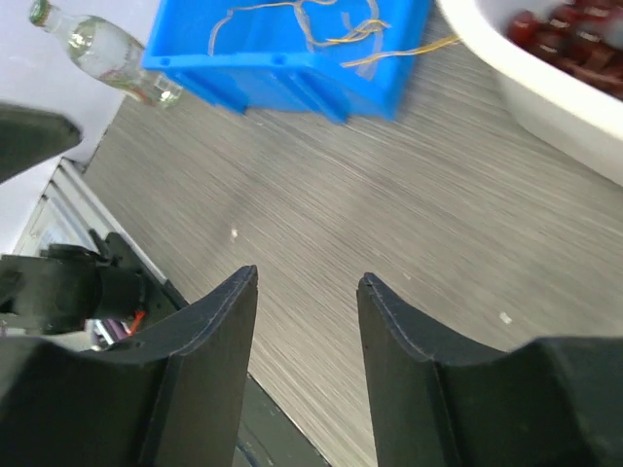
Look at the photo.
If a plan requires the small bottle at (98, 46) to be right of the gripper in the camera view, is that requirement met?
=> No
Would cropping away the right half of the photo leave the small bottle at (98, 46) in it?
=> Yes
